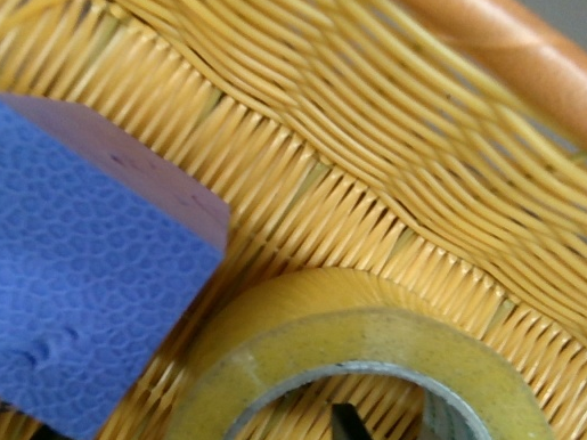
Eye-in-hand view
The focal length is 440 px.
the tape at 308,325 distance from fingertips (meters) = 0.07
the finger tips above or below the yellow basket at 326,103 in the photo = below
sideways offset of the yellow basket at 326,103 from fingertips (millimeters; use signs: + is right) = 35
